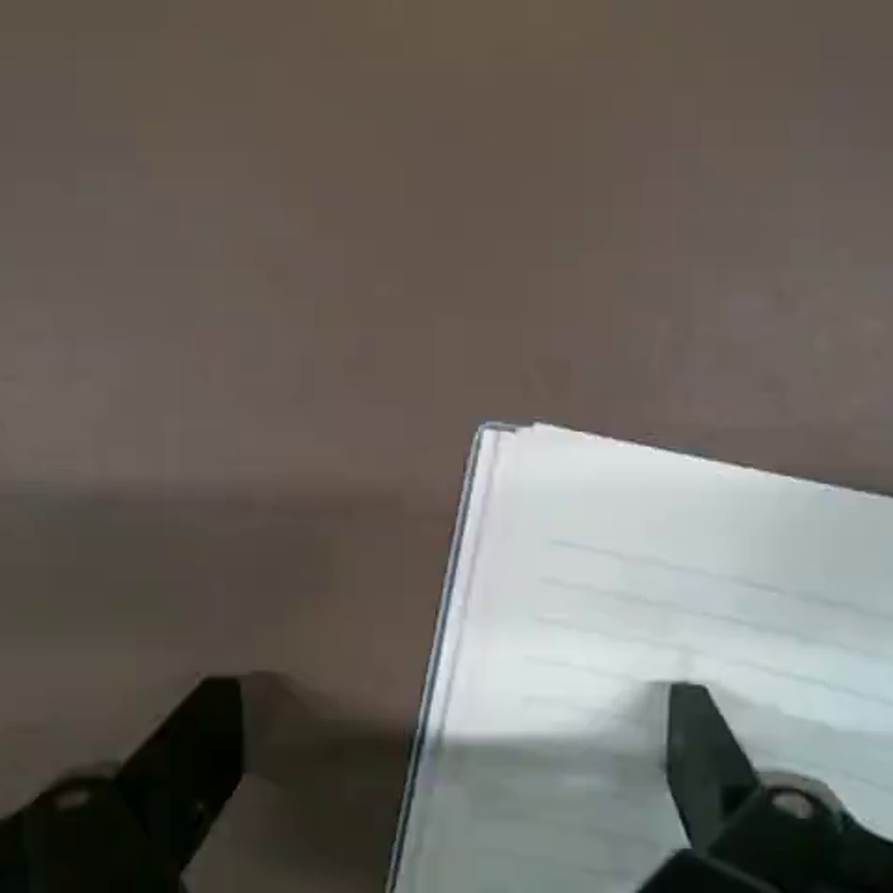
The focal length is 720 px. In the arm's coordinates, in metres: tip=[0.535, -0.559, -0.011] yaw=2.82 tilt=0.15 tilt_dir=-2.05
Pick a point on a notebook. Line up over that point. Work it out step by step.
Notebook: pixel (888, 650)
Going straight down, the gripper lands at: (458, 690)
Gap right in the image ~ 0.085 m
Gap up in the image ~ 0.013 m
Image right, in the arm's axes = (cos(yaw), sin(yaw)) = (cos(2.82), sin(2.82)) = (-0.949, 0.316)
Image up, in the arm's axes = (-sin(yaw), cos(yaw)) = (-0.316, -0.949)
Move = gap right * image right + gap up * image up = 0.085 * (-0.949, 0.316) + 0.013 * (-0.316, -0.949) = (-0.085, 0.015) m
Goal = tip + move = (0.535, -0.559) + (-0.085, 0.015) = (0.450, -0.544) m
Length of the move = sqrt((-0.085)**2 + 0.015**2) = 0.086 m
Lined up before the move (within 0.02 m)? 0.086 >= 0.02, so no
